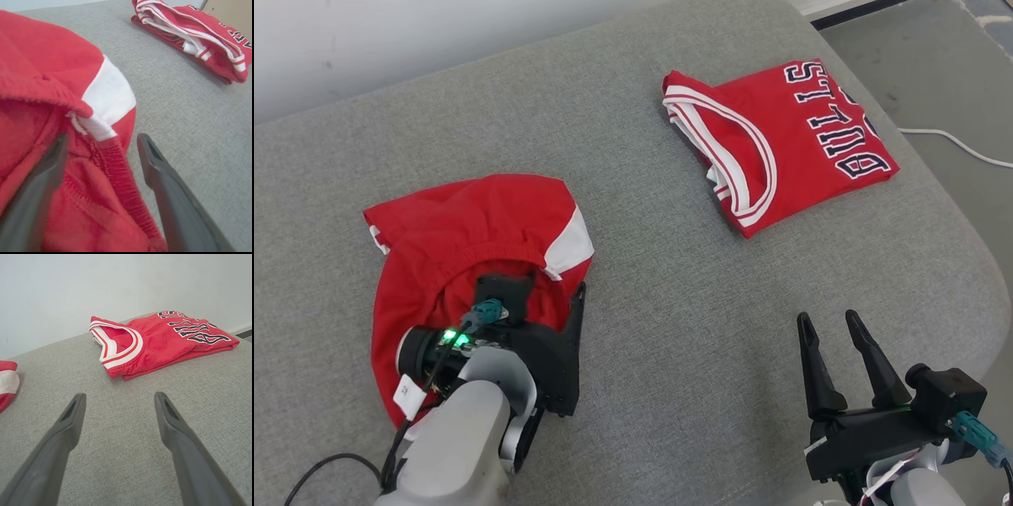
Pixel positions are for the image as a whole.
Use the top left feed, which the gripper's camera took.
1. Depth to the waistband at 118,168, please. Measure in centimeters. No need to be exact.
11 centimetres
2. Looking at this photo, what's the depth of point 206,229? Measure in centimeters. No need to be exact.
6 centimetres
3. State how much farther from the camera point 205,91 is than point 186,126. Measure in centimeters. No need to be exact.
5 centimetres
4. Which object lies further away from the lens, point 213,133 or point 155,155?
point 213,133
